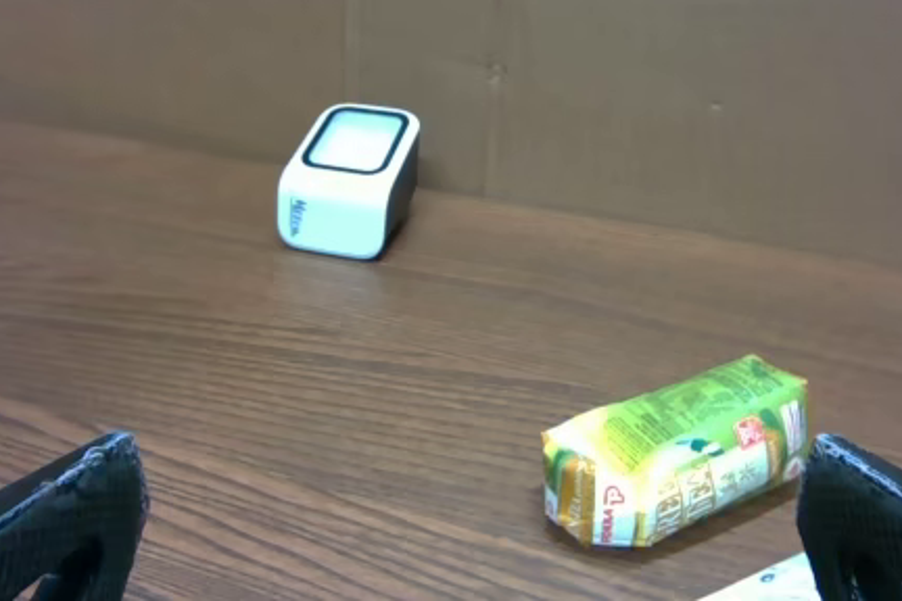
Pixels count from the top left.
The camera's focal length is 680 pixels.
**What side-to-side motion aligns the claw with the packet at (662, 455), in cm? No need to be exact.**
right: 8 cm

**How much farther forward along the tool axis is the packet at (662, 455) than the fingertips, in cm? No need to be exact.**
~16 cm

